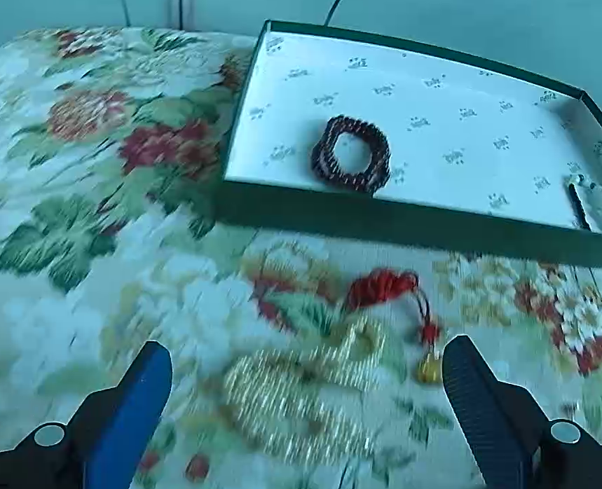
How far away does the surface at (470, 113) sit from the point where this was shot?
344mm.
Would you say the surface at (369, 99) sits under 200mm away from the camera? Answer yes or no.
No.
As seen in the photo, which lies farther from the camera: the surface at (324, 171) or the surface at (347, 38)?
The surface at (347, 38).
From this vantage point, how far off is the surface at (284, 59)?
358mm.
From the camera, how far is the surface at (560, 455)?
63mm.
What depth does the camera see the surface at (14, 300) at?
187mm.
